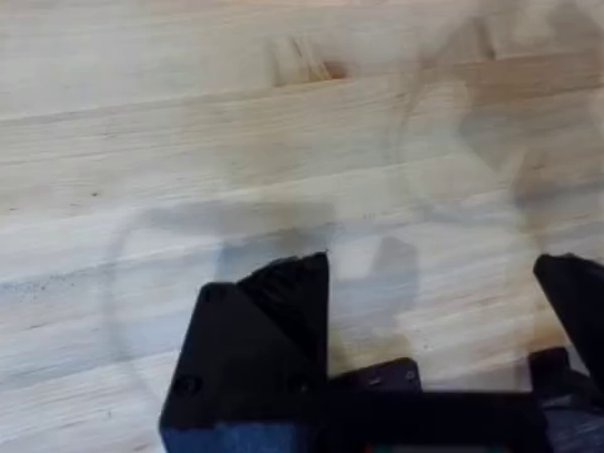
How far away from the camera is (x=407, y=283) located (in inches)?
18.27

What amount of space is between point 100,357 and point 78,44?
0.921 feet

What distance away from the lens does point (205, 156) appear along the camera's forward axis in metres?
0.436

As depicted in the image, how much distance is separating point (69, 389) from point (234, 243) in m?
0.194

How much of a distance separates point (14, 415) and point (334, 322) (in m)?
0.294

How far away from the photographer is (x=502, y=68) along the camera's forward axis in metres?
0.478

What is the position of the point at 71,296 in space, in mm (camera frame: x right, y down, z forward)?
(-205, 62, 420)

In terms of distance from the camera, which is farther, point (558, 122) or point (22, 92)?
point (558, 122)

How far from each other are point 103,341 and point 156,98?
0.740 ft

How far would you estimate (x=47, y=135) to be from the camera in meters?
0.417

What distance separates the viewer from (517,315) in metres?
0.481

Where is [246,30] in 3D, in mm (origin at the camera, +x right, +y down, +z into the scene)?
(-53, -186, 441)

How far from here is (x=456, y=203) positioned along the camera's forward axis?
47.1 cm

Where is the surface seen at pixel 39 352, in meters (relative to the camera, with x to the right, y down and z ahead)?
(-0.230, 0.111, 0.416)

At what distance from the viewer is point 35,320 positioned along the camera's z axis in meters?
0.416

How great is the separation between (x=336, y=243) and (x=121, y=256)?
200 mm

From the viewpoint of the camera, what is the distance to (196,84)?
1.428 ft

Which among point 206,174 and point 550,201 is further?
point 550,201

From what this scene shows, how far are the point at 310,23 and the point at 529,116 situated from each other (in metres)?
0.252

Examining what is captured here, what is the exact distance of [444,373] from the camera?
0.470 metres

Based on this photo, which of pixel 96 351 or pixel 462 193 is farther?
pixel 462 193
